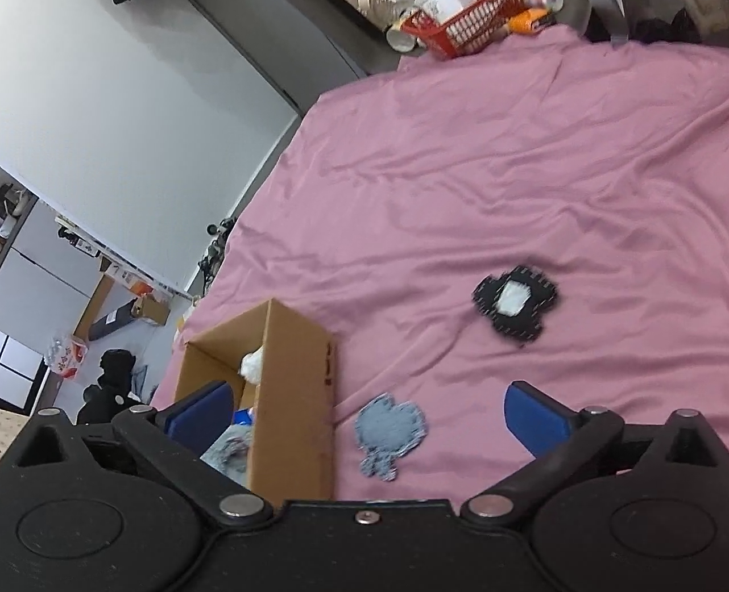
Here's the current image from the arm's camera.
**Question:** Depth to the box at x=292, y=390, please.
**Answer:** about 13.5 in

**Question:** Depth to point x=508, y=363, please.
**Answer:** about 11.7 in

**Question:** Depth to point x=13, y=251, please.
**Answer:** about 69.4 in

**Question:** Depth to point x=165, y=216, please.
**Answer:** about 54.6 in

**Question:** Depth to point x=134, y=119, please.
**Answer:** about 47.8 in

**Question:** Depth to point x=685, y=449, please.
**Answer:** about 2.7 in

